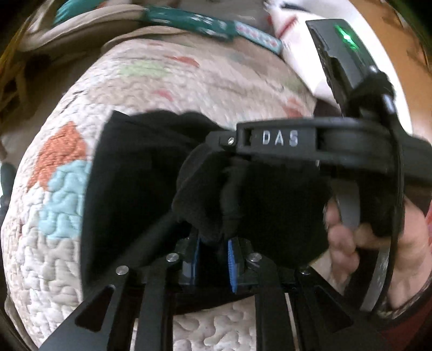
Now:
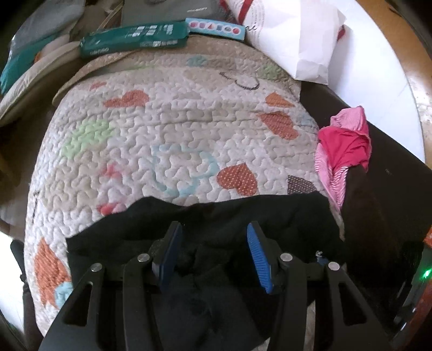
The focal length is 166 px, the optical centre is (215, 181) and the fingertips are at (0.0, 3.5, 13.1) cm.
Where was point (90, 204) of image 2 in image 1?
[140, 106]
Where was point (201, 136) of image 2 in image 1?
[238, 102]
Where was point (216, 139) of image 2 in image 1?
[248, 108]
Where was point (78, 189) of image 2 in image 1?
[131, 95]
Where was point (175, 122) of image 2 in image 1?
[219, 86]
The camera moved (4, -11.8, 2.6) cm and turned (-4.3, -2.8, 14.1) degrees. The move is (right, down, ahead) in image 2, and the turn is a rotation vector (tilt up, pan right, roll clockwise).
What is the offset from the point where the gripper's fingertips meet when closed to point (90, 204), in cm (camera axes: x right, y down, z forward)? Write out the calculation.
In image 1: (140, 106)
Lens distortion: too large to triangulate
Depth ≈ 16.4 cm
Right of the camera ≈ -15.6 cm
Down from the camera ≈ 2.9 cm
Offset = (right, down, depth) - fingertips = (-15.6, 2.9, 16.4) - (0.0, 3.5, 13.1) = (-15.6, -0.6, 3.3) cm
Between the fingers? no
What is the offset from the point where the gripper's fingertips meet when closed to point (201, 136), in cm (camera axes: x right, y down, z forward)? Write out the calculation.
In image 1: (238, 102)
Lens distortion: too large to triangulate
Depth ≈ 26.9 cm
Right of the camera ≈ -2.2 cm
Down from the camera ≈ -7.6 cm
Offset = (right, down, depth) - fingertips = (-2.2, -7.6, 26.9) - (0.0, 3.5, 13.1) = (-2.2, -11.1, 13.8) cm
Between the fingers? no
